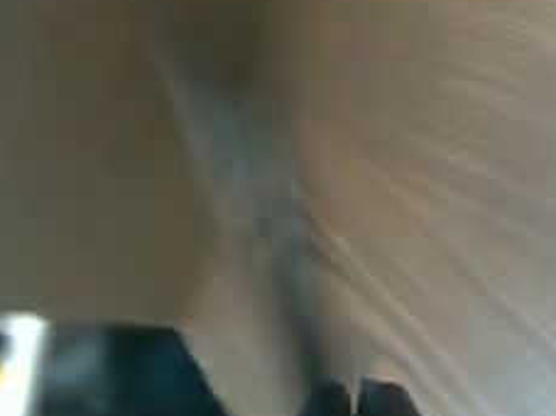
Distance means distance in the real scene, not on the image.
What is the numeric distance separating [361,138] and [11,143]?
32.1 centimetres

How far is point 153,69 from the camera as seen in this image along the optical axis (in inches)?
29.58

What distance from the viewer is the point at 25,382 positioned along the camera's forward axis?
2081 millimetres

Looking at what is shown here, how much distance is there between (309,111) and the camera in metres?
0.68

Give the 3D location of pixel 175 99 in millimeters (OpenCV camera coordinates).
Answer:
(-96, -107, 774)

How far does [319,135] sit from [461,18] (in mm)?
187

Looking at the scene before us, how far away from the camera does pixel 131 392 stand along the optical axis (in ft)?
7.22

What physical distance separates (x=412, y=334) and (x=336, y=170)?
0.16 metres

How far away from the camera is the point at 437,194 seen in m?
0.52

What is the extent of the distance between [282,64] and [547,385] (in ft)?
1.33

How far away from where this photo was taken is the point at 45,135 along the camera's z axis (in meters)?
0.73

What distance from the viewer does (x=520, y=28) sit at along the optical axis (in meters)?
0.46

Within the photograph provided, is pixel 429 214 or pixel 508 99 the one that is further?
pixel 429 214

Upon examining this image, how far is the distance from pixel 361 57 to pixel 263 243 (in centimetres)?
20.8

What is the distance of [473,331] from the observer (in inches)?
18.82

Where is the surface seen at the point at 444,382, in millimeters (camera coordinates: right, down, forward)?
(105, 108, 499)

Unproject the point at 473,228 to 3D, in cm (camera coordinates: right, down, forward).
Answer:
(12.2, 1.2, 48.3)

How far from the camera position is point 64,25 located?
2.290ft

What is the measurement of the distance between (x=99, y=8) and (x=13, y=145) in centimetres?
14.3

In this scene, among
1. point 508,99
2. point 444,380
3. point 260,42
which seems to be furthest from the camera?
point 260,42

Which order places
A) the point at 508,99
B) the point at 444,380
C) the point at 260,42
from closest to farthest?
the point at 508,99
the point at 444,380
the point at 260,42
